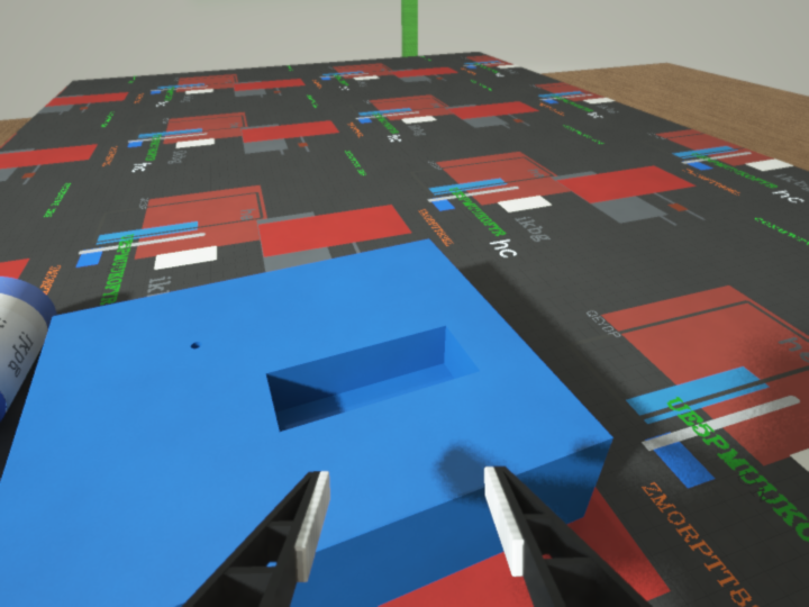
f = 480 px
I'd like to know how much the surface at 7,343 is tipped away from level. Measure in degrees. 64
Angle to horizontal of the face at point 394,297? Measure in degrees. 0
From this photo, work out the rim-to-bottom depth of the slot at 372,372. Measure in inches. 0.9
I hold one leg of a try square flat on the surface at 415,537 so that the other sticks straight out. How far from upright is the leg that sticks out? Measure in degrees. 90
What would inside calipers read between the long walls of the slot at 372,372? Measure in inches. 1.2
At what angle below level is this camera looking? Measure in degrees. 36
